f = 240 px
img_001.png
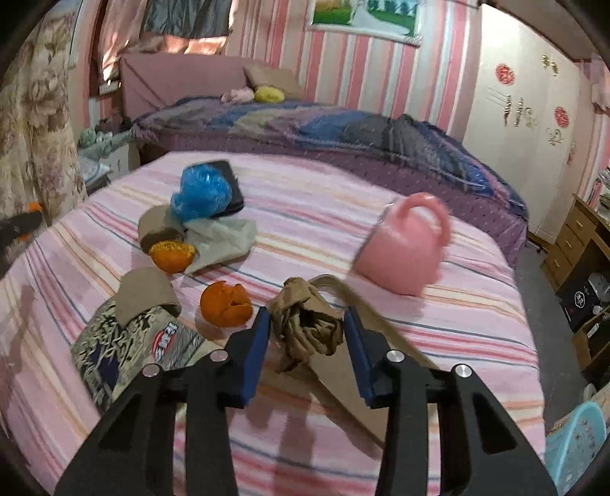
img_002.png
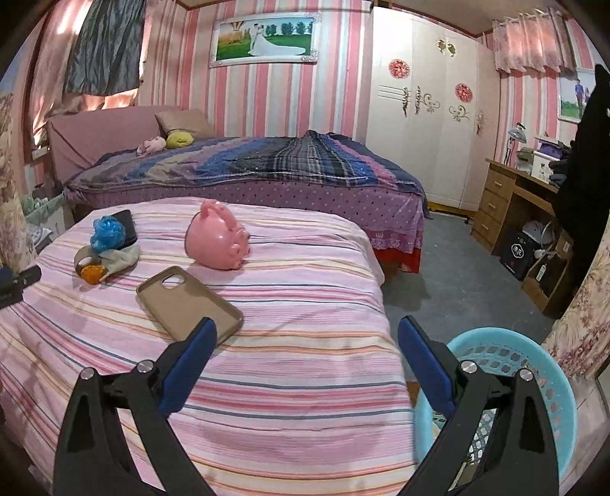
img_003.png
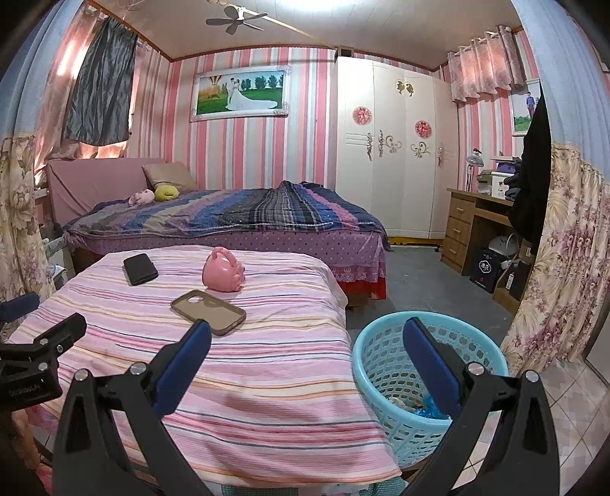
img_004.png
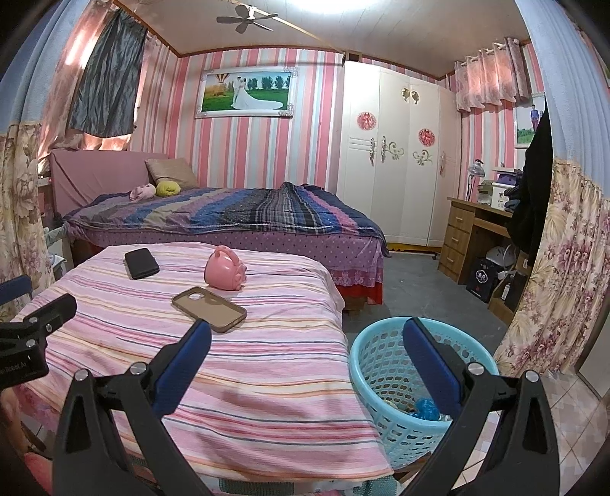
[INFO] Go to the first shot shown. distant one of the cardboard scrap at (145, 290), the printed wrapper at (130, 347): cardboard scrap
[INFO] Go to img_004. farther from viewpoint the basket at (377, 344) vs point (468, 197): point (468, 197)
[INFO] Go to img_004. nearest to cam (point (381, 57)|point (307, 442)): point (307, 442)
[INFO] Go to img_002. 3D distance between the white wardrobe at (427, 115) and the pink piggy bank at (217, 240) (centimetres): 237
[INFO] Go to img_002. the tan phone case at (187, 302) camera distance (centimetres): 24
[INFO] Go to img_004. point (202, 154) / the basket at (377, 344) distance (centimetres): 314
